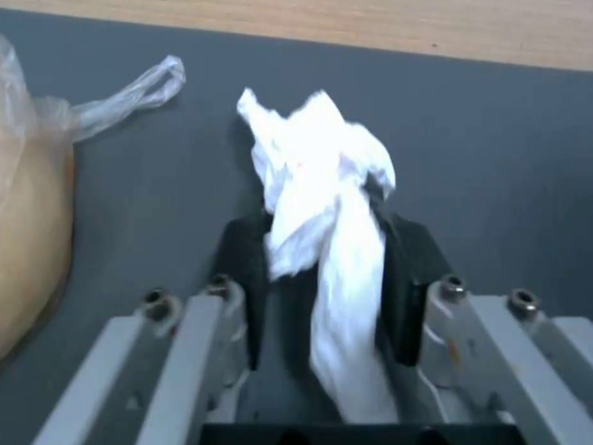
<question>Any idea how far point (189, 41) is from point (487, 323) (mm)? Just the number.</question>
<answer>188</answer>
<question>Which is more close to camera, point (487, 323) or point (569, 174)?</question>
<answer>point (487, 323)</answer>
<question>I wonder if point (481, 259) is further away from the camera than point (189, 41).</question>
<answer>nope</answer>
